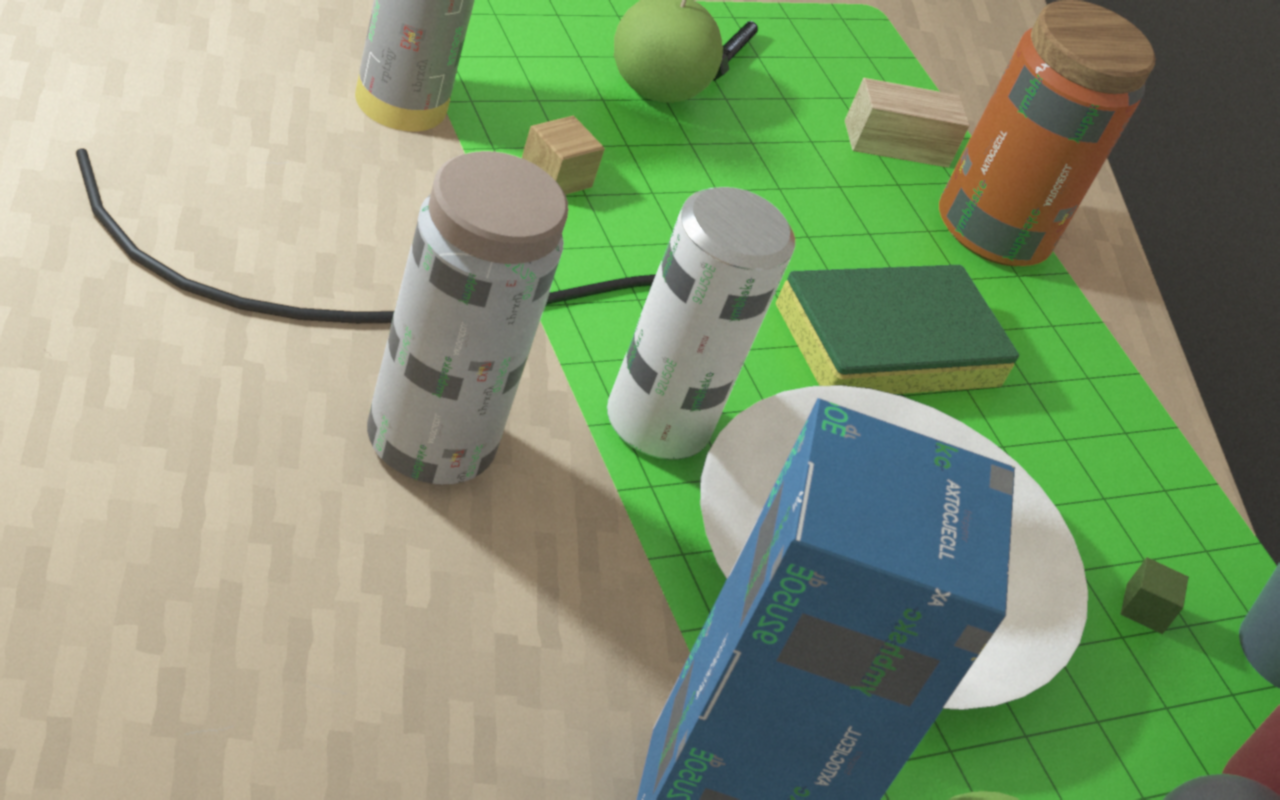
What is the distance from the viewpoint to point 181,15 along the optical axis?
3.320 ft

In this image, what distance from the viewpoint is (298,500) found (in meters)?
0.797

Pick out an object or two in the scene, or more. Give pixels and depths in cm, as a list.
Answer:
- jar [1046, 132]: 99.1 cm
- can [699, 321]: 80.8 cm

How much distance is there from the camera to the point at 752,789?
2.176 feet

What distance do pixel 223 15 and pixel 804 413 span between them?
407 mm

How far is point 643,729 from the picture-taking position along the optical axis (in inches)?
30.05

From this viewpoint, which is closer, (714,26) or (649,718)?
(649,718)

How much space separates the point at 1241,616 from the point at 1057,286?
239 millimetres

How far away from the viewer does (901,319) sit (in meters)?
0.960

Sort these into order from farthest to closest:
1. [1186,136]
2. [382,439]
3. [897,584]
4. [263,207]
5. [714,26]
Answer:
[1186,136], [714,26], [263,207], [382,439], [897,584]

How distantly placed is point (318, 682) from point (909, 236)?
0.479 metres

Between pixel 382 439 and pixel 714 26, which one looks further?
pixel 714 26

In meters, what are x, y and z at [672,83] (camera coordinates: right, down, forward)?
(0.019, -0.183, 1.048)

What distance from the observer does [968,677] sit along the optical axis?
81.5 centimetres

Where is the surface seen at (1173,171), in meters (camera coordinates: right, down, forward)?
(0.801, -0.343, 2.725)

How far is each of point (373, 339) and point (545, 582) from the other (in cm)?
15.9

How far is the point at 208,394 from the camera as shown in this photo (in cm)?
82.5

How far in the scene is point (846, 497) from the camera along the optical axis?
0.593m
